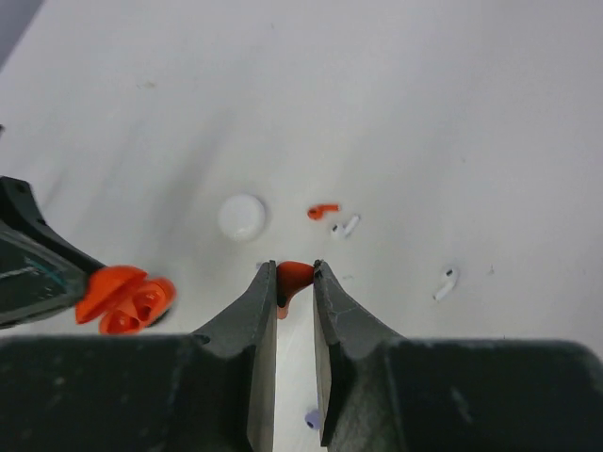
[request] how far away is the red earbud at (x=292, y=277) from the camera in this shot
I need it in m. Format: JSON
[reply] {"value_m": 0.139}
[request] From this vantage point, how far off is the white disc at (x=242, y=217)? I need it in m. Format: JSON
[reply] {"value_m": 0.365}
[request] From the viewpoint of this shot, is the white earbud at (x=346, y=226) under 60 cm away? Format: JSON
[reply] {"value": true}
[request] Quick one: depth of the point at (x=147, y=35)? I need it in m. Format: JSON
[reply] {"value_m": 0.482}
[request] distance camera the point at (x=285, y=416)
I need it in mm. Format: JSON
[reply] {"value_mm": 326}
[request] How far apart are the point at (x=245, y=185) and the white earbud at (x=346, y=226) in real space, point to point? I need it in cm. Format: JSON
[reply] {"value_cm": 11.9}
